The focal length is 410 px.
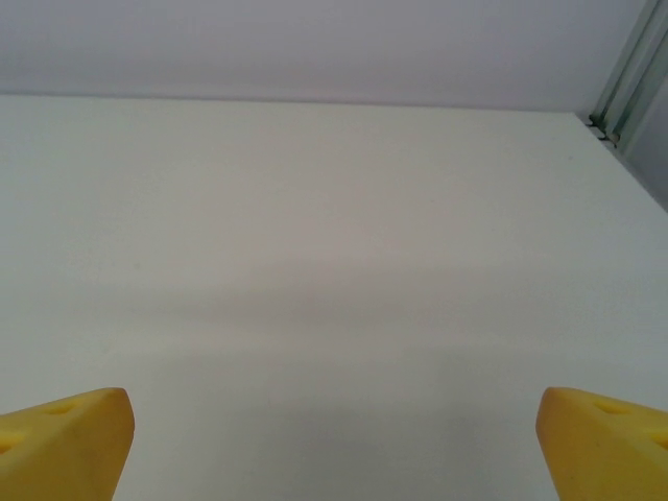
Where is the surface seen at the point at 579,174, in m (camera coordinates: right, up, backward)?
(0.229, 0.070, -0.379)

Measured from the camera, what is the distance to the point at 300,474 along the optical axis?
18.8cm

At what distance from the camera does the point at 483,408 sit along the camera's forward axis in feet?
0.703

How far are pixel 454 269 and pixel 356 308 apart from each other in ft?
0.258

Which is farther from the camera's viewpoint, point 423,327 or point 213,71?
point 213,71

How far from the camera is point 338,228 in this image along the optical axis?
31.2 centimetres

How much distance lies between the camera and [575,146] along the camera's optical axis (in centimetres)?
41.9

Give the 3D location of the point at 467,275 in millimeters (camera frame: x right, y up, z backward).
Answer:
(91, -17, -283)

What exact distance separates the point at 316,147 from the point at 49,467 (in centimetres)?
35.8

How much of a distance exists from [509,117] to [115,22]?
1.456ft

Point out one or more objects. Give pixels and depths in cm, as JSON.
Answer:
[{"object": "frame post", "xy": [626, 78], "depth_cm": 45.2}]

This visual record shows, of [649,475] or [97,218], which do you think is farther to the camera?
[97,218]

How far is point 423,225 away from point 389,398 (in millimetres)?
146

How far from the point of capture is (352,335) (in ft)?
0.800

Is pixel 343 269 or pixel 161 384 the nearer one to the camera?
pixel 161 384

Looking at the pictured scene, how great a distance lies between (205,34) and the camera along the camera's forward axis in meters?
0.443

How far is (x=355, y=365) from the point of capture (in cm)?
22.9

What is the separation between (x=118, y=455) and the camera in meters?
0.088
